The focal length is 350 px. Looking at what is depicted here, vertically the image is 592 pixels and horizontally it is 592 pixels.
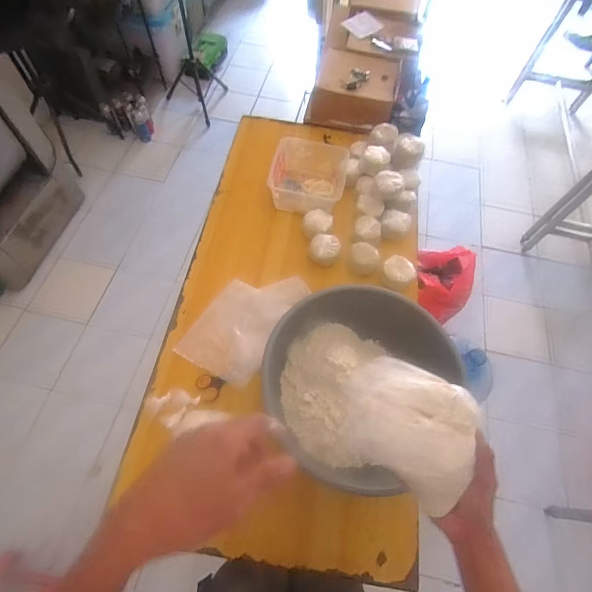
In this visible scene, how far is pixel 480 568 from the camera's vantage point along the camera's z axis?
15.85 inches

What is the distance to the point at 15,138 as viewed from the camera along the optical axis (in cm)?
151.1

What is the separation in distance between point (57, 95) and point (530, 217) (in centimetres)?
275.4

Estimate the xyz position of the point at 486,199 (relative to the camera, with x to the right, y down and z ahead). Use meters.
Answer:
(1.092, -0.552, 2.022)

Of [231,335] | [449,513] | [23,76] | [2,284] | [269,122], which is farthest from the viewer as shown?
[23,76]

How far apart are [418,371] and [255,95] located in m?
2.556

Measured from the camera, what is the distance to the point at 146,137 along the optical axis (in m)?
2.245

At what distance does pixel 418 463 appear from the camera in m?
0.402

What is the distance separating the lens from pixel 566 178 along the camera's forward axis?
1.967m

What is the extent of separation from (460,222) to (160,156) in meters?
1.836

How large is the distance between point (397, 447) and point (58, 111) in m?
2.687

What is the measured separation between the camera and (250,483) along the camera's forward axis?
0.944ft

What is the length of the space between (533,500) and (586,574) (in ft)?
0.953

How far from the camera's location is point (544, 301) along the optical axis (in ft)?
5.823

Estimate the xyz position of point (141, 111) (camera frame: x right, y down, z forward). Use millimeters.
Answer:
(-936, -1121, 2136)

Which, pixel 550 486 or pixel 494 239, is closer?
pixel 550 486

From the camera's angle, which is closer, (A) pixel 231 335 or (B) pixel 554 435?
(A) pixel 231 335

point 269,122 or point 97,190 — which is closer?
point 269,122

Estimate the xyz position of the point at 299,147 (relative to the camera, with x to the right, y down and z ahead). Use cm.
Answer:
(1.1, -43.6, 103.0)

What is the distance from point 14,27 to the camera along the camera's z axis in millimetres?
1638

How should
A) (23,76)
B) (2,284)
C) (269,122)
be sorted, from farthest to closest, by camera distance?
(23,76), (2,284), (269,122)

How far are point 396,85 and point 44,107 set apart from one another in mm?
1841

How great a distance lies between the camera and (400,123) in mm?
1168
